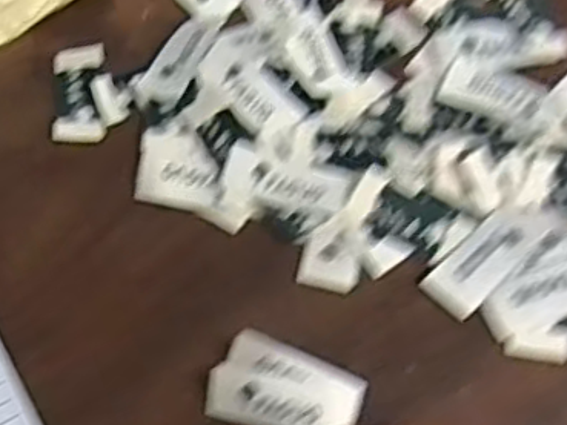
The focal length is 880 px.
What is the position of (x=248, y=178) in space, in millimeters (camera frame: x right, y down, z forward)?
(-14, -13, 348)

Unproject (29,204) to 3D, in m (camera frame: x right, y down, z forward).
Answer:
(-0.102, -0.004, 0.345)

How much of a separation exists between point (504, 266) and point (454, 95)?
7.3 centimetres

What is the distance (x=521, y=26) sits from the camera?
0.387 meters

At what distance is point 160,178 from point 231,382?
0.089m

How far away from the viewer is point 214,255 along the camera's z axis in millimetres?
339

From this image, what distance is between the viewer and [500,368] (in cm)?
32.5

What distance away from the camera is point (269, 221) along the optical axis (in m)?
0.344

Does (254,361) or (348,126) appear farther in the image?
(348,126)

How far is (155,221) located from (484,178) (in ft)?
0.411

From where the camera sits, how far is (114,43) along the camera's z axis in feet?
1.257

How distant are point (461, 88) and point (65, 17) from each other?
0.170m

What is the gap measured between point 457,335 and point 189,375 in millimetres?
96

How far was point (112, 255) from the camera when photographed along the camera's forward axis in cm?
33.8

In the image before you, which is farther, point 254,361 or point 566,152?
point 566,152

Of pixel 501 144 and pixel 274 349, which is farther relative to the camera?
pixel 501 144

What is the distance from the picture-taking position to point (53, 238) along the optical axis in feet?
1.113

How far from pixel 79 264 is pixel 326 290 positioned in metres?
0.095

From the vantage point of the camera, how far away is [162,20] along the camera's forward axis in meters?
0.389

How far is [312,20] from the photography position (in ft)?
1.265

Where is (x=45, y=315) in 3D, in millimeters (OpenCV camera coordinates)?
(-90, 39, 324)
